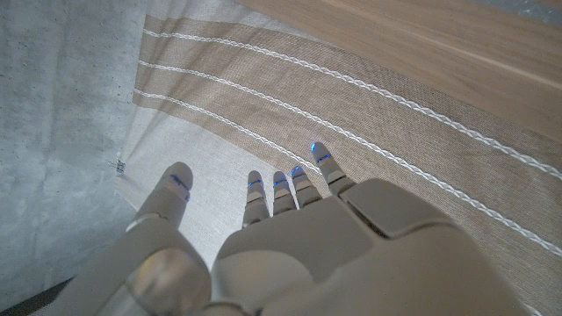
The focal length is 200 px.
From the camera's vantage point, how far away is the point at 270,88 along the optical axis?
0.541 m

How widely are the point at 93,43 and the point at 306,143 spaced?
0.826 m

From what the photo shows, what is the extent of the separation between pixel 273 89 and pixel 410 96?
0.319m

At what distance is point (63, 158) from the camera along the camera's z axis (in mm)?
795

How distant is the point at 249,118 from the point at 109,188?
93.4 cm

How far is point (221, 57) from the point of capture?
1.976 ft

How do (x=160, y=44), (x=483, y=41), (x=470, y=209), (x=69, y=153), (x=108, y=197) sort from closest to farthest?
(x=483, y=41) < (x=470, y=209) < (x=160, y=44) < (x=69, y=153) < (x=108, y=197)

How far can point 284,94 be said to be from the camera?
52.6 cm

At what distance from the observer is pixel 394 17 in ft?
0.840

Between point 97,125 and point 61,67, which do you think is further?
point 97,125

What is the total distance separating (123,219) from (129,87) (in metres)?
0.761

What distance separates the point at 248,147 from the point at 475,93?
494mm

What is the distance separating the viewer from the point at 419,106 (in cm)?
40.4

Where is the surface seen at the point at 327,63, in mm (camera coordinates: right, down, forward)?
(123, -218, 473)

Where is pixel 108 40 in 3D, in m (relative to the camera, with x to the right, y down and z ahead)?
(-0.622, -0.414, 0.728)

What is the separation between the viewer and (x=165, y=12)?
27.56 inches

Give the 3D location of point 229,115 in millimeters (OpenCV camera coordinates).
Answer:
(-146, -134, 610)

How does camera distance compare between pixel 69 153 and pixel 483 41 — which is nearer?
pixel 483 41

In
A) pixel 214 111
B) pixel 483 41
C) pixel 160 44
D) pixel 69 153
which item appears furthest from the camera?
pixel 69 153

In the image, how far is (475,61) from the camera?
0.828ft

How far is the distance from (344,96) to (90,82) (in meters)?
0.920

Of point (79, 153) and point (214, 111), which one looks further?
point (79, 153)

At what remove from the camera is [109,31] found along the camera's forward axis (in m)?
0.716
